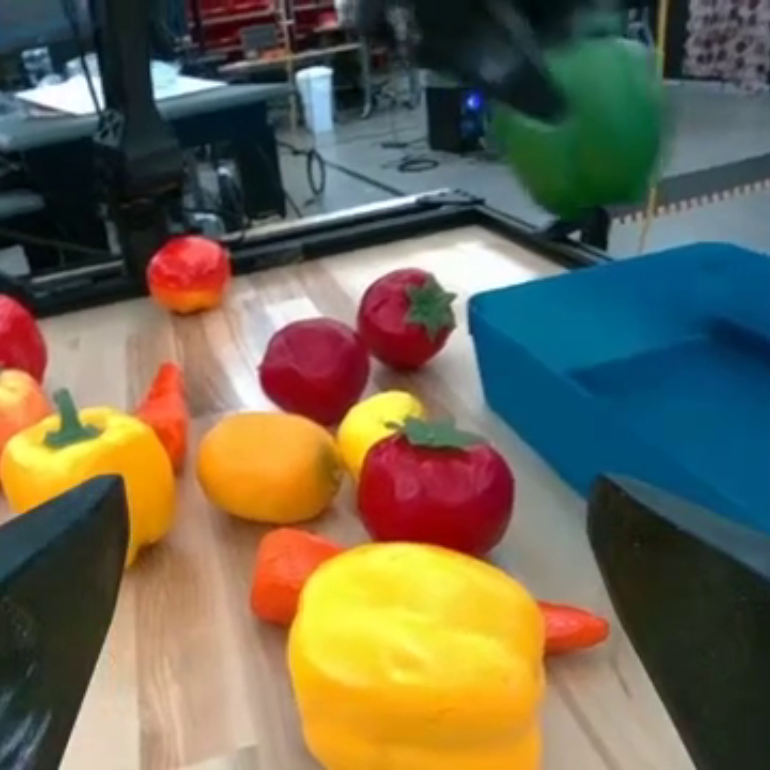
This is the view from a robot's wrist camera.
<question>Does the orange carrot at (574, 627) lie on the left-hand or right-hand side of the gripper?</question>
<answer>Right</answer>
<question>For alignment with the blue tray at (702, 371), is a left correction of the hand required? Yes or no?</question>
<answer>No</answer>
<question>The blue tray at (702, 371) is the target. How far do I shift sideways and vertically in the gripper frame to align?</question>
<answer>Right: 246mm; down: 85mm</answer>
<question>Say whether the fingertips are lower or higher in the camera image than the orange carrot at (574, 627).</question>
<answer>Higher</answer>
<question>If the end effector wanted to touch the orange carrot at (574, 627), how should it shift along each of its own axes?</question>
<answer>Right: 94mm; down: 119mm; forward: 117mm</answer>
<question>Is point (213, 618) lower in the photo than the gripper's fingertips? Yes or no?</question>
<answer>Yes</answer>
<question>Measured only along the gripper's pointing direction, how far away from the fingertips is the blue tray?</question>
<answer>319mm</answer>
